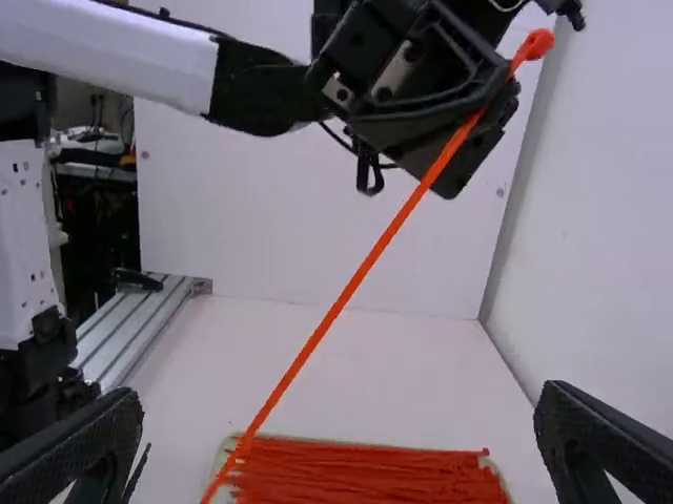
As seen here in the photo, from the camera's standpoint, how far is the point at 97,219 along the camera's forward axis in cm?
175.1

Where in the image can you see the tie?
(368,264)

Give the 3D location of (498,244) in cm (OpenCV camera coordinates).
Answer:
(35.4, -2.8, 90.6)

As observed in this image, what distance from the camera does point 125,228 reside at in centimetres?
176.6

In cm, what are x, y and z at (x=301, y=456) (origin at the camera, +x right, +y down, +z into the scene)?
(-4.8, 26.1, 53.6)

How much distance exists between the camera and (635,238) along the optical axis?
552 mm

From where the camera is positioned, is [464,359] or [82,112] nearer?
[464,359]

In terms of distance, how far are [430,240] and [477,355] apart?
0.837ft

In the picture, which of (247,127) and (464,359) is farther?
(464,359)

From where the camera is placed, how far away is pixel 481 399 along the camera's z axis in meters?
0.700

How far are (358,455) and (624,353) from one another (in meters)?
0.383

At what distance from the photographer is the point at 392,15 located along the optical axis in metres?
0.186

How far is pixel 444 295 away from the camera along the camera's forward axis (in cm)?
94.1

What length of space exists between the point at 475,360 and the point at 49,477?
82.4 cm

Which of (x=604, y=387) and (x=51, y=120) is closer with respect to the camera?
(x=51, y=120)

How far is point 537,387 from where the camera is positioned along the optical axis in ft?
2.414

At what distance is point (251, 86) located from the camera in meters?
0.273

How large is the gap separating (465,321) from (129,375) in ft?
2.277
